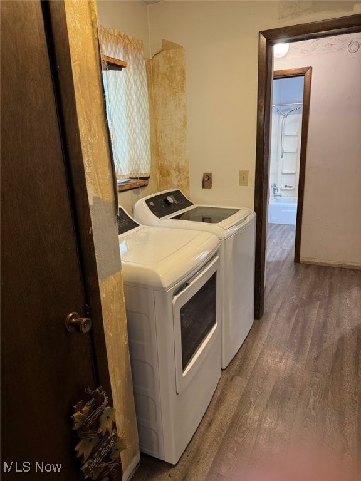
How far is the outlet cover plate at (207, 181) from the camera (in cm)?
243.4
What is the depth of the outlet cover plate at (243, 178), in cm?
230.3
